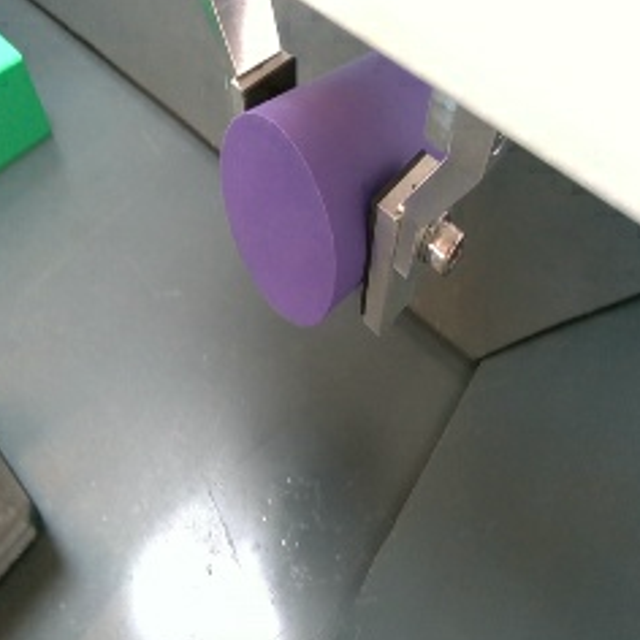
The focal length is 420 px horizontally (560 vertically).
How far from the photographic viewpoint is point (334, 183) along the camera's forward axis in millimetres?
111

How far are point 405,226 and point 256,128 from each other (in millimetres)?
46

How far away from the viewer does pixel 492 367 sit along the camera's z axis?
0.245 meters

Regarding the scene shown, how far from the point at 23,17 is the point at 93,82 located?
4.80 inches

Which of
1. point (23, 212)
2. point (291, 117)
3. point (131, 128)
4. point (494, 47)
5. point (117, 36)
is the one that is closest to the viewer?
point (494, 47)

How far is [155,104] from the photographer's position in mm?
360

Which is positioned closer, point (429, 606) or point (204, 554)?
point (429, 606)

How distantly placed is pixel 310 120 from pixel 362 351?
162mm

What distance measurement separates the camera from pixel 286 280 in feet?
0.438

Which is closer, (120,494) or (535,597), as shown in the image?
(535,597)

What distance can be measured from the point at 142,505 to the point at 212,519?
0.038 metres

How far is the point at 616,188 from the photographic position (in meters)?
0.064

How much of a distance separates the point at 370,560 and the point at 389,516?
20 mm

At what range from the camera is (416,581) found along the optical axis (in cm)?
18.2

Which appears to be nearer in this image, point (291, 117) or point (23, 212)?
point (291, 117)

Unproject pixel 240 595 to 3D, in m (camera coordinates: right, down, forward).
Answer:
(-0.039, 0.099, 0.200)

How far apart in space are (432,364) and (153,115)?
0.275 meters

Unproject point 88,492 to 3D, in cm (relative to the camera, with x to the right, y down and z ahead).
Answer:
(-12.2, 6.8, 21.6)

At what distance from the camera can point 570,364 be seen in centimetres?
21.5

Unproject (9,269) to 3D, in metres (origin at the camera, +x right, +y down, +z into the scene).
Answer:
(-0.210, -0.026, 0.277)

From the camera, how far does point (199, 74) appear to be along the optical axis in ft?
1.088

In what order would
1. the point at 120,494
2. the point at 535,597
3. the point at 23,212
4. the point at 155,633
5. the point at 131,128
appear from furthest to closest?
the point at 131,128, the point at 23,212, the point at 120,494, the point at 155,633, the point at 535,597

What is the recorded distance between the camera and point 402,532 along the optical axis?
203 mm
